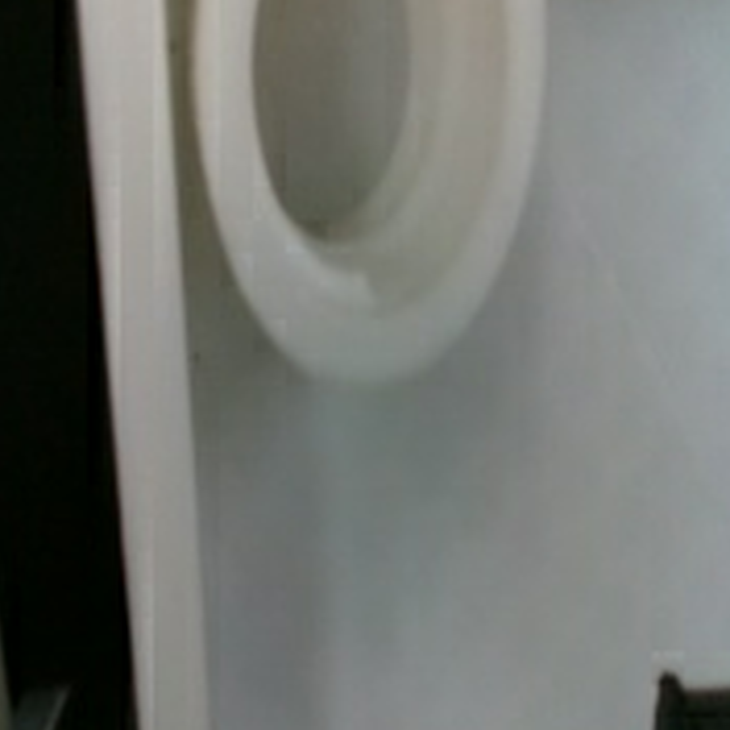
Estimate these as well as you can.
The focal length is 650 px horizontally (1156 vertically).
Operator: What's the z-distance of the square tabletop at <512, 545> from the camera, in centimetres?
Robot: Roughly 10.4 centimetres
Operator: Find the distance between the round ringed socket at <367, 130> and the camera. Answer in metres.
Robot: Roughly 0.086 metres
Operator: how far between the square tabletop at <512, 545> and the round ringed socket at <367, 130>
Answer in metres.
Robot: Roughly 0.044 metres
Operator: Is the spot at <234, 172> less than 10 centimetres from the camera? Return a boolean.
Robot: True
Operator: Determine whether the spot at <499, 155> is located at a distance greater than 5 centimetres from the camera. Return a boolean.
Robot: True
